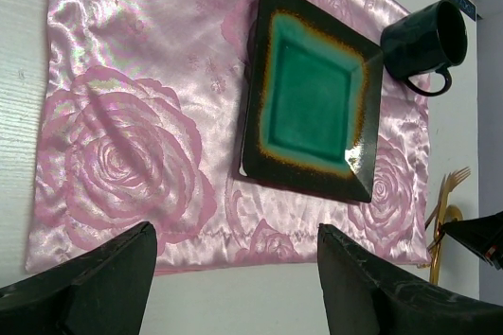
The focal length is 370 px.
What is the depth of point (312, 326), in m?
0.44
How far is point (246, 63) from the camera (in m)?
0.38
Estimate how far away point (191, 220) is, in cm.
33.7
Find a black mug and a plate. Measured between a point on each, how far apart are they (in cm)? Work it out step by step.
Black mug: at (427, 42), depth ≈ 48.0 cm
Plate: at (315, 84), depth ≈ 43.7 cm
Offset in the image plane ≈ 16.9 cm
Depth offset = 48.0 - 43.7 = 4.3 cm
Straight-line distance = √(offset in the image plane² + depth offset²) = √(16.9² + 4.3²) = 17.4 cm
